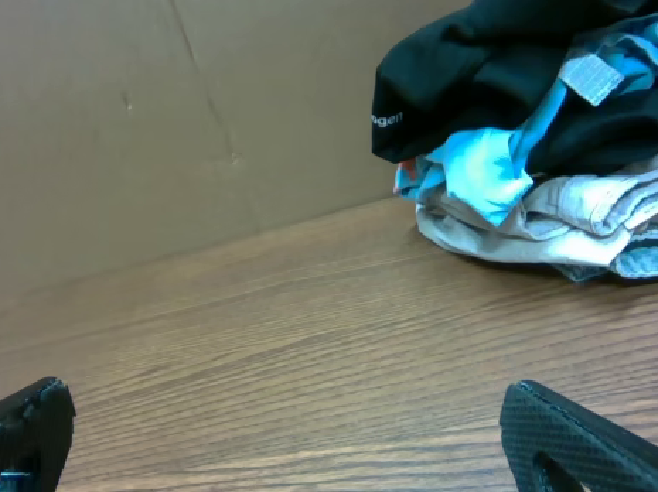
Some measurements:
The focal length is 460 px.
Would the NumPy slice img[:, :img.shape[1] // 2] include the white tag at column 593, row 79?
no
Which way should the camera pan to push the black garment at column 464, row 77 further from the centre of the view, left or right?
left
